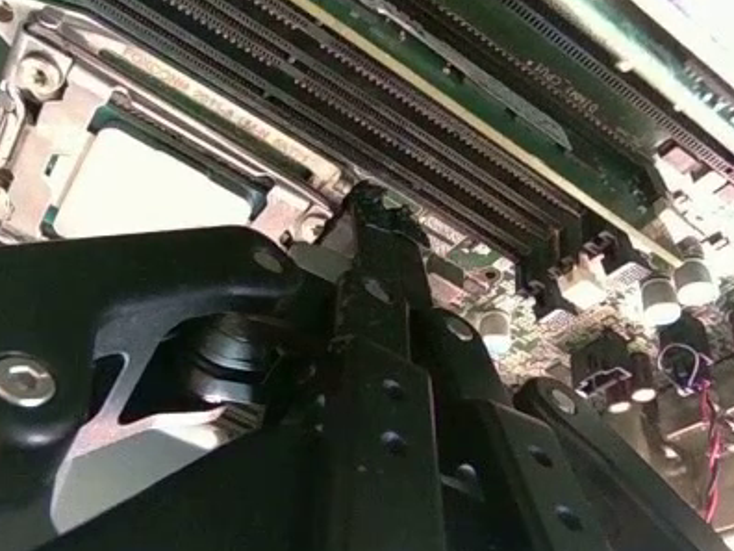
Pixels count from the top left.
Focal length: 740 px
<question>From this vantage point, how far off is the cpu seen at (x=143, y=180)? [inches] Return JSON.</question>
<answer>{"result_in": 6.5}</answer>
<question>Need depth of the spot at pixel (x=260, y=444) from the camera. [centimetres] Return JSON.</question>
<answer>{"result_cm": 8.2}</answer>
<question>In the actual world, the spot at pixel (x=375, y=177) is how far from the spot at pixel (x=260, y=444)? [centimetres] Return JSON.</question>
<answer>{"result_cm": 9.2}</answer>
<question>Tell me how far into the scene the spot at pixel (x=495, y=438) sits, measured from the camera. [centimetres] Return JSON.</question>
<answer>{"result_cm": 9.2}</answer>
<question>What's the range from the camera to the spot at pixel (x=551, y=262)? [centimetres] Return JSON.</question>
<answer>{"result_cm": 16.6}</answer>
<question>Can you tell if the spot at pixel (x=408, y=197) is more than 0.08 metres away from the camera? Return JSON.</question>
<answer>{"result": true}</answer>
